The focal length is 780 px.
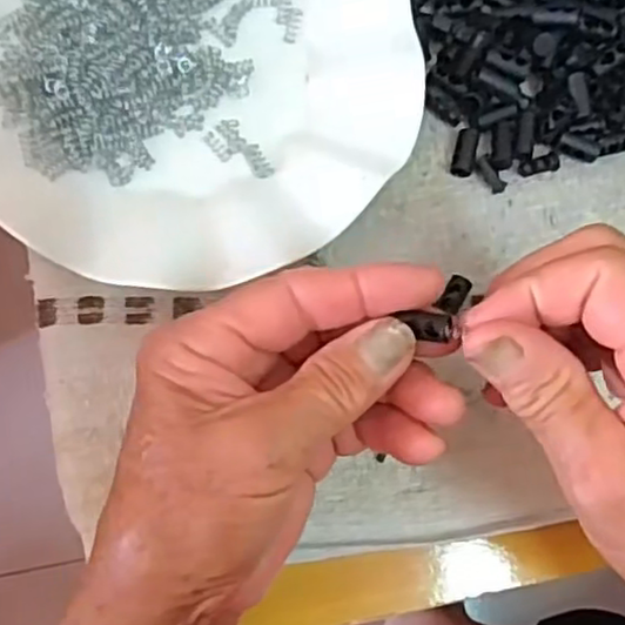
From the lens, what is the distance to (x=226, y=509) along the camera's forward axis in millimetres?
214

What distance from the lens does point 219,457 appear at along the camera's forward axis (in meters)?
0.22

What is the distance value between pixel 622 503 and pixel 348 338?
0.299ft

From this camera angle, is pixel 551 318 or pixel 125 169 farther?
pixel 125 169

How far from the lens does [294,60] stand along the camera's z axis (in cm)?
32.5

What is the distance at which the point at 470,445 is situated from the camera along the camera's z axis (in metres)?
0.31

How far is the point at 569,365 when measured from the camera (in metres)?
0.23

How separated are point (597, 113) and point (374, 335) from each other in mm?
161

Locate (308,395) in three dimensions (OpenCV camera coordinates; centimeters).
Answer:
(-0.1, 2.5, 23.0)

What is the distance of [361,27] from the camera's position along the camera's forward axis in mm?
322

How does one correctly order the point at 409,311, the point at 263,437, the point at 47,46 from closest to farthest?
the point at 263,437 < the point at 409,311 < the point at 47,46

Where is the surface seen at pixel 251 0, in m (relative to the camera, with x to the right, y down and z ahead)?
(-0.025, -0.127, 0.326)

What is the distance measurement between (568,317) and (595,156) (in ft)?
0.41

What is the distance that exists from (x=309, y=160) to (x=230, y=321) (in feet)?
0.32

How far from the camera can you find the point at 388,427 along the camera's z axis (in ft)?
0.83

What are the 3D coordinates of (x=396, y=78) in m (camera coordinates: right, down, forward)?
(0.032, -0.091, 0.313)

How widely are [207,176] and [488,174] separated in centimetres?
11.4

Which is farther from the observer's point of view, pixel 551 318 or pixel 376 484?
pixel 376 484

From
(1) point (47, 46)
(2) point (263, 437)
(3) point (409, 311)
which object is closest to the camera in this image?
(2) point (263, 437)

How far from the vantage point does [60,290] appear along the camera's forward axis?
0.30 m

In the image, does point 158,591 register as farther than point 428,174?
No

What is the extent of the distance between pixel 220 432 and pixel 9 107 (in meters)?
0.16

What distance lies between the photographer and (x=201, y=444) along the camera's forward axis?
0.22 metres
